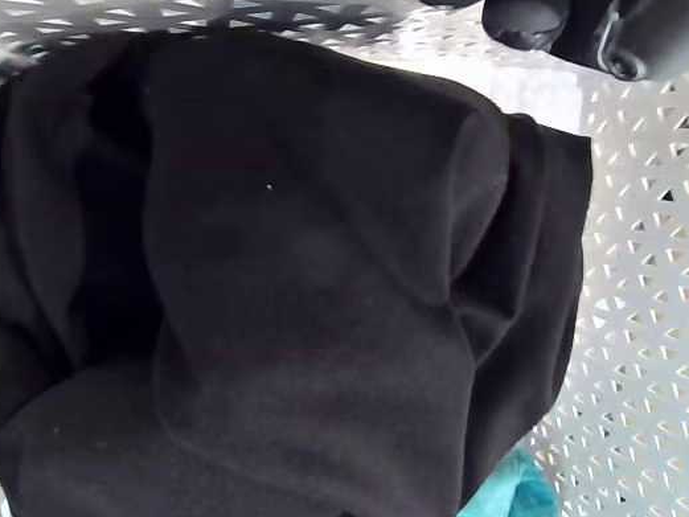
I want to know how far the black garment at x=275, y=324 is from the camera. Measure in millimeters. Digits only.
77
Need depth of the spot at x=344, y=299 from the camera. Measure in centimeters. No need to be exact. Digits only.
8
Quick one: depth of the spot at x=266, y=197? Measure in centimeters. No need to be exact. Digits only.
8
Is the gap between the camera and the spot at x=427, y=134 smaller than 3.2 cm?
No
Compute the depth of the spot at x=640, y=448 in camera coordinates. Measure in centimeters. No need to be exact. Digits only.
20
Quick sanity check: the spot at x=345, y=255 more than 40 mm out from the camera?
Yes
